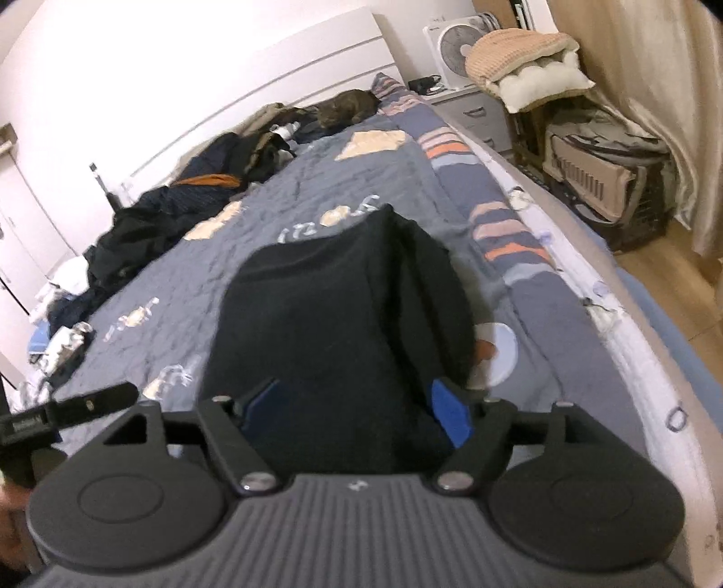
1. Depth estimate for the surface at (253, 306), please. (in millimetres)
339 millimetres
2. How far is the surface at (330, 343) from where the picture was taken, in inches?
9.8 inches
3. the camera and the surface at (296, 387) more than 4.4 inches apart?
yep
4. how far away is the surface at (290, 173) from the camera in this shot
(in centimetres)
91.1 centimetres
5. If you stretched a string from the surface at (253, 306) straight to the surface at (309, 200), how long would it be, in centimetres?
40.1 centimetres
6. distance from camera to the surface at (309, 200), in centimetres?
67.5 centimetres
